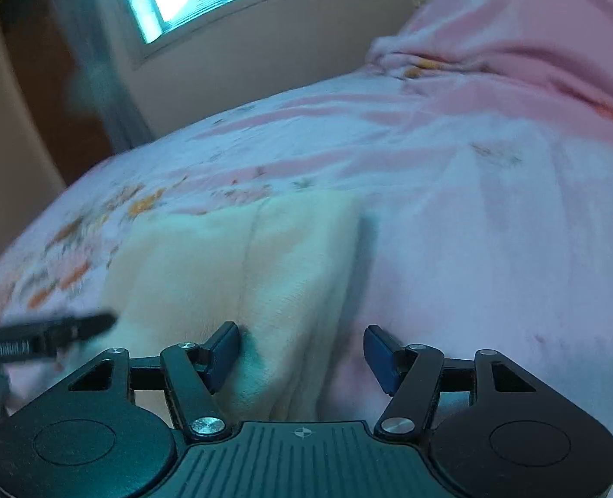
the point at x=29, y=235 observed depth = 26.6 inches
the point at x=335, y=207 depth estimate = 6.7 inches
farther item, the point at x=355, y=319 vs the point at x=407, y=115 = the point at x=407, y=115
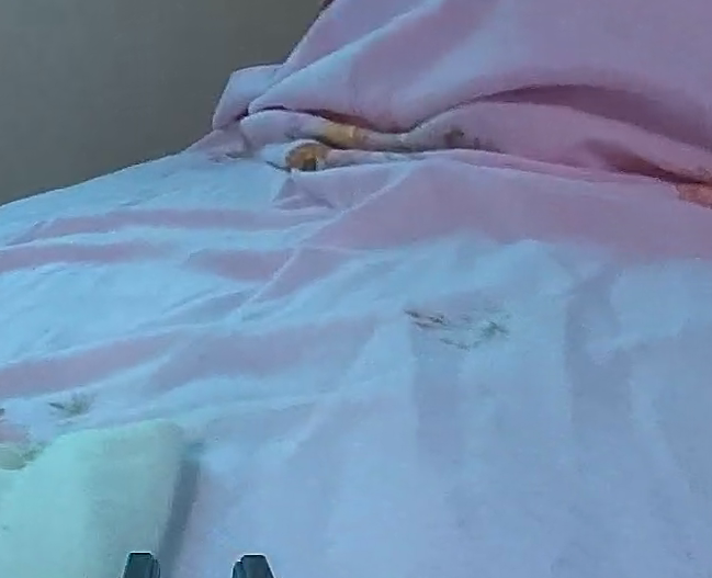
the point at x=665, y=405 observed depth = 10.7 inches
the point at x=239, y=443 depth estimate = 11.6 inches
farther item, the point at x=179, y=55 vs the point at x=556, y=398 = the point at x=179, y=55
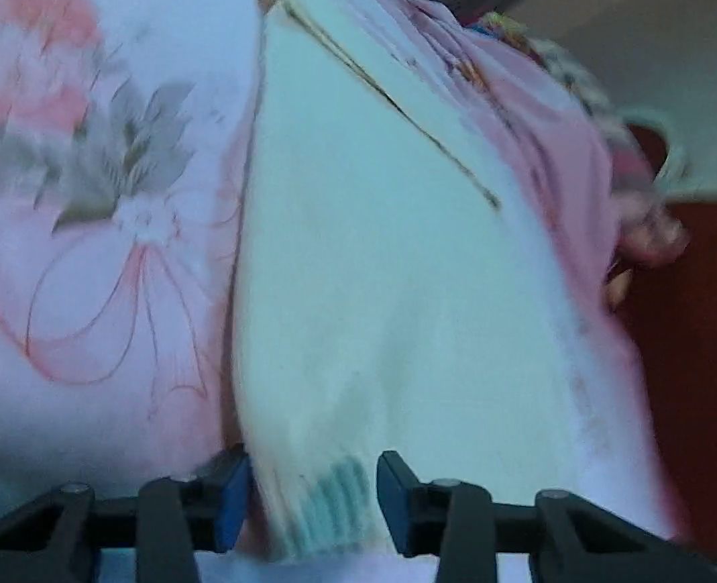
the point at x=707, y=73 observed depth = 52.5 inches
the point at x=565, y=1 depth estimate = 70.0 inches
farther item, the point at x=310, y=304 vs the point at x=678, y=19 = the point at x=678, y=19
